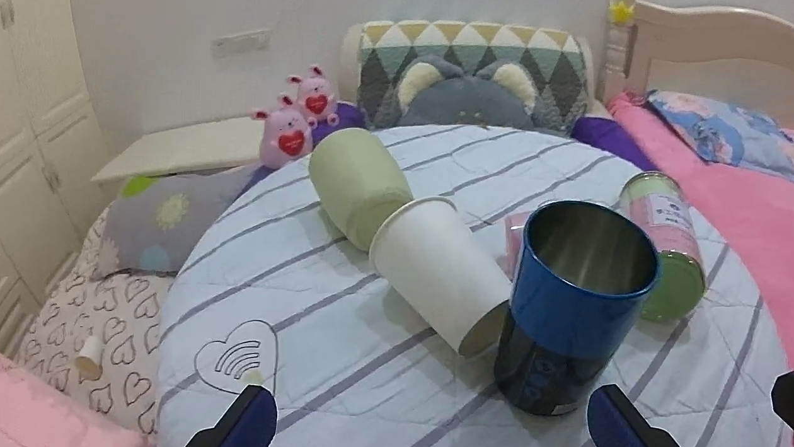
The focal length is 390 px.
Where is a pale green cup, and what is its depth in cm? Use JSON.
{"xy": [360, 188], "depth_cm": 29.7}
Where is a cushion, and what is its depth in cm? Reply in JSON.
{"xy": [470, 66], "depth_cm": 97.1}
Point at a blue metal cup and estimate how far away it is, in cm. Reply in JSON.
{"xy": [571, 305], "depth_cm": 15.1}
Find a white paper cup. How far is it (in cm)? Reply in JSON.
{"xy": [438, 273], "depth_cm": 23.2}
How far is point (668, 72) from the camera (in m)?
1.034
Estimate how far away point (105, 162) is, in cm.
139.2
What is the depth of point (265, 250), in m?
0.328
